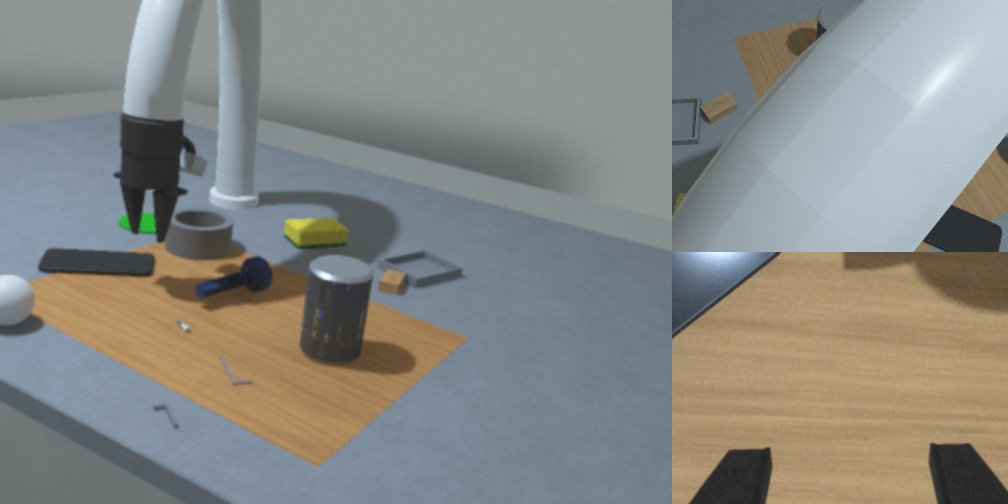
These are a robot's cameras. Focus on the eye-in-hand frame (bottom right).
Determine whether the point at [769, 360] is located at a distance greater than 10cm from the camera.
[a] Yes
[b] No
a
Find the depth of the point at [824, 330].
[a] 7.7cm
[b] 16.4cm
b
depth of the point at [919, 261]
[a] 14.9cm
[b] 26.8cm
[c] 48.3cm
a
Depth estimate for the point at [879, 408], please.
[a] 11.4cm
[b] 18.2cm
b
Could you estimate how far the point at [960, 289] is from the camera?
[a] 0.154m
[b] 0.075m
a
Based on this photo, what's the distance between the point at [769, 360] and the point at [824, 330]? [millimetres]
23mm
